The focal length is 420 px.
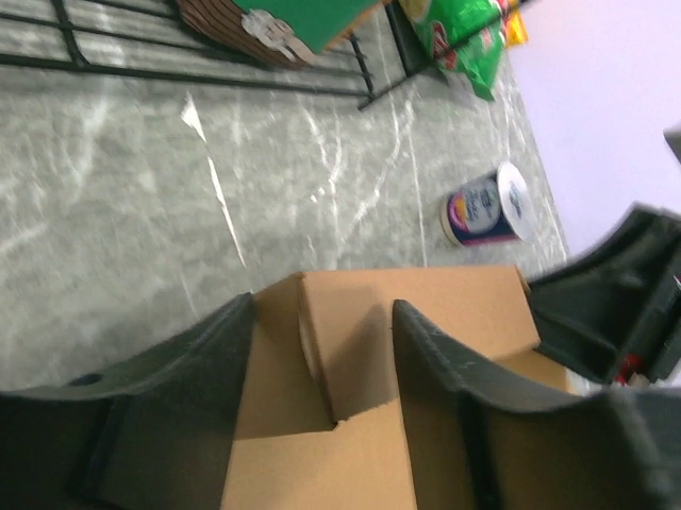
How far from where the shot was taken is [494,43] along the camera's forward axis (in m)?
0.390

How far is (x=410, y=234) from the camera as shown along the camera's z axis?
1.150 ft

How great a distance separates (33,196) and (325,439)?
0.187m

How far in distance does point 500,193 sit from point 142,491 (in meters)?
0.330

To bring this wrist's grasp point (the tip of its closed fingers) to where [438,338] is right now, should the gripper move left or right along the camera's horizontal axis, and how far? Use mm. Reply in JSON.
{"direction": "right", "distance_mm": 31}

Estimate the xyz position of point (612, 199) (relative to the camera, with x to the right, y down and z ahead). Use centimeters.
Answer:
(42.6, -9.1, 64.3)

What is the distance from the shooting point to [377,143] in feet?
1.132

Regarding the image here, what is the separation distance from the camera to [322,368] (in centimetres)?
13.2

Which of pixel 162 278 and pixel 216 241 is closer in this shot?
pixel 162 278

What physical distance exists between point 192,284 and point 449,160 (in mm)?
315

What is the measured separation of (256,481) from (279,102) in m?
0.226

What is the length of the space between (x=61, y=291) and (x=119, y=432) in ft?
0.436

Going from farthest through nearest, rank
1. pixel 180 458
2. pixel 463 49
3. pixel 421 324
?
pixel 463 49, pixel 421 324, pixel 180 458

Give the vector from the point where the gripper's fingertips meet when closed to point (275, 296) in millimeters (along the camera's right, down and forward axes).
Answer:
(-18, -3, 4)

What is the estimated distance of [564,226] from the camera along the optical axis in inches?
26.85

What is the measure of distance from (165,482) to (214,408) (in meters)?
0.028

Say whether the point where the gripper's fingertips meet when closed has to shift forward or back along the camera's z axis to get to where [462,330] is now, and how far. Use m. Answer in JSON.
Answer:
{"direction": "forward", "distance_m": 0.041}

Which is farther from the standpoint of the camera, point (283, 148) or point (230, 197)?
point (283, 148)

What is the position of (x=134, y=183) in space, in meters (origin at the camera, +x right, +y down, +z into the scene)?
(-0.097, -0.035, 0.196)

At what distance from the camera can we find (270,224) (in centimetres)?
24.8

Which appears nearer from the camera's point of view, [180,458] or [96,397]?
[96,397]

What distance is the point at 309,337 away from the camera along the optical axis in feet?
0.450

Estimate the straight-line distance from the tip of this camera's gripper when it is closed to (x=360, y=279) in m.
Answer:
0.018

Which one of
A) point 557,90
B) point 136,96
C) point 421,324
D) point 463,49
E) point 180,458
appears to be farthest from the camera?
point 557,90

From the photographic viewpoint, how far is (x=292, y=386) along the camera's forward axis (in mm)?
145

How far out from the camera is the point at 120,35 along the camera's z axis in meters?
0.204

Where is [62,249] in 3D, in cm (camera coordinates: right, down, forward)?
(-11.4, -0.4, 16.9)
